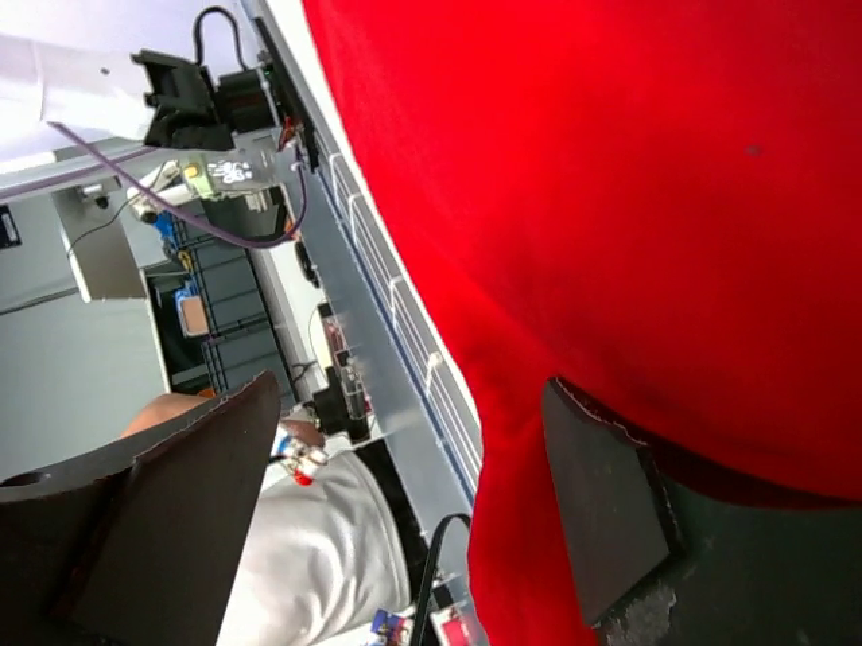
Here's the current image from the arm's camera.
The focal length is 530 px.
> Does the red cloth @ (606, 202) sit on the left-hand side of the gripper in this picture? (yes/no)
No
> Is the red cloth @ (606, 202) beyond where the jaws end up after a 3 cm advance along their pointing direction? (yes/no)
No
